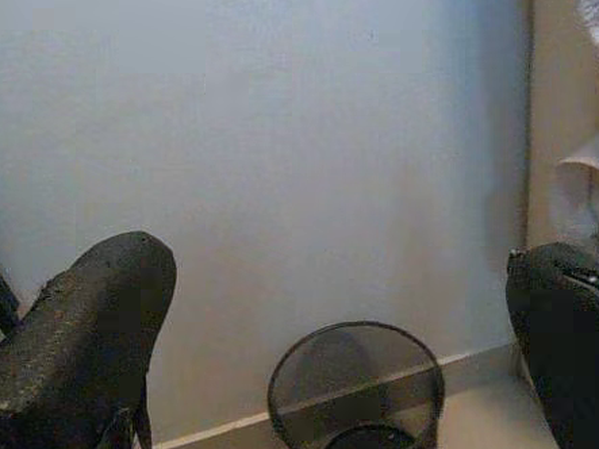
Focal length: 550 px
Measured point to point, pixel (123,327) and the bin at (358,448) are 101 centimeters apart.
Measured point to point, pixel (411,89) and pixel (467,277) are 35 centimeters apart.
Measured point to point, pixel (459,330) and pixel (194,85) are 62 centimeters apart.
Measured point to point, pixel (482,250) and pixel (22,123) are 69 centimeters apart.
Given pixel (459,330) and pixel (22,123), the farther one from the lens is pixel (459,330).
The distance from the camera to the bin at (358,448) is 100 centimeters.
